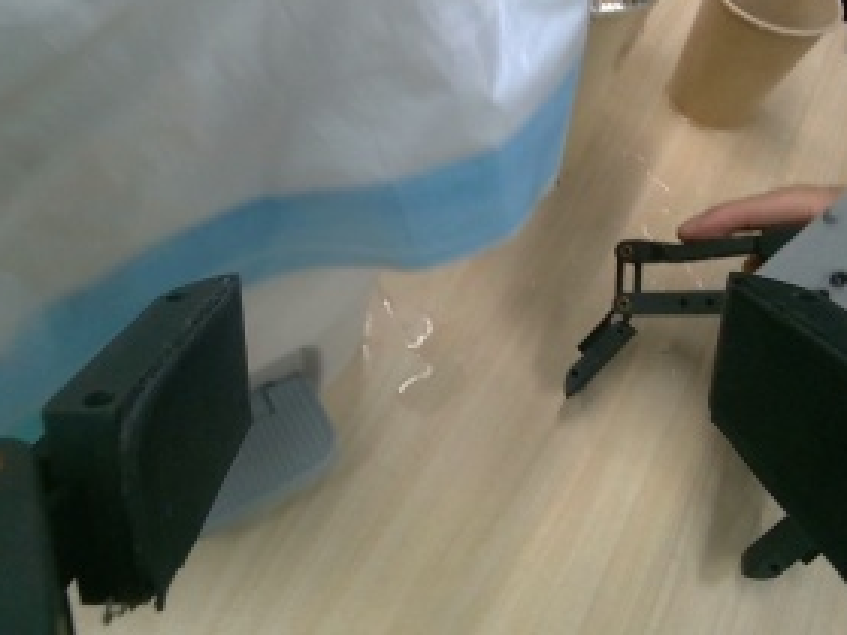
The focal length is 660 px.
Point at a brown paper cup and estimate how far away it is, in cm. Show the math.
Position in the image: (733, 83)
Opposite edges: (694, 23), (796, 61)
Apparent span = sqrt((796 - 694)**2 + (61 - 23)**2) = 109 px
Physical span ~ 5.7 cm
Depth = focal length * physical span / apparent span = 660 * 5.7 / 109 = 34.5 cm
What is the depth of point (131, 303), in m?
0.122
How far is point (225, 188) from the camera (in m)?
0.114
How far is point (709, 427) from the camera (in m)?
0.297
